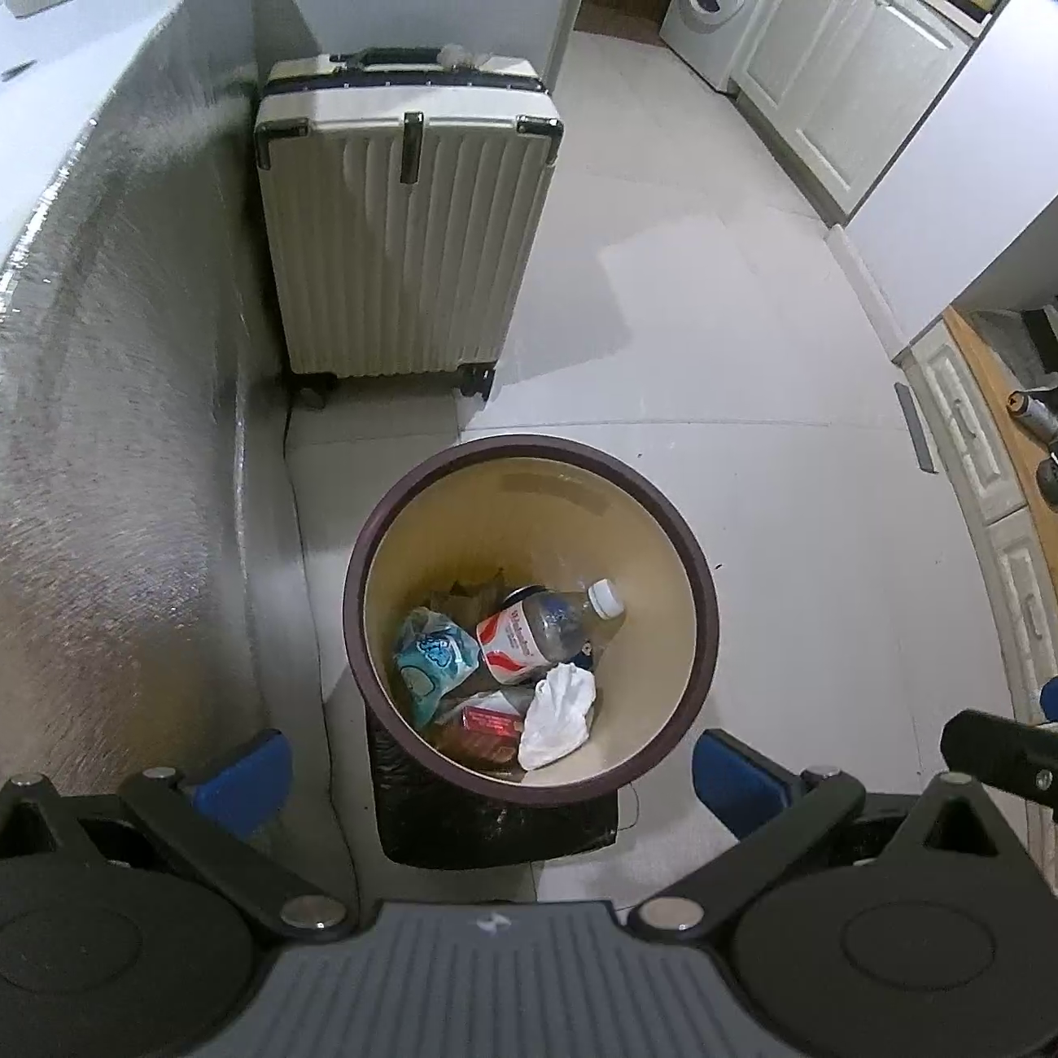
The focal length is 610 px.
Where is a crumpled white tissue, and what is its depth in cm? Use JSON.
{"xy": [559, 715], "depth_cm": 49.3}
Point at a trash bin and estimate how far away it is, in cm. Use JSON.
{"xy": [697, 561], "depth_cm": 41.1}
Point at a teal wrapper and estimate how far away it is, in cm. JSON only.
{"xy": [433, 658], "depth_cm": 49.5}
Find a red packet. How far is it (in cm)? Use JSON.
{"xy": [491, 721], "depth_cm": 51.4}
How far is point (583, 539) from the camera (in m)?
0.497
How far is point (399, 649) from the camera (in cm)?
50.6
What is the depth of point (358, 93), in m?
0.491
